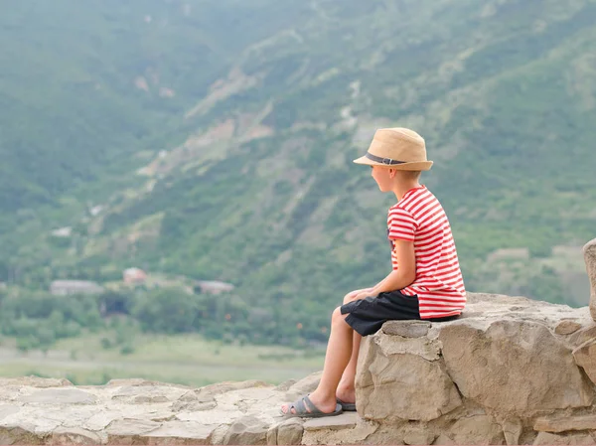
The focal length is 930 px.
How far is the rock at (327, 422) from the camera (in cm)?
423.4
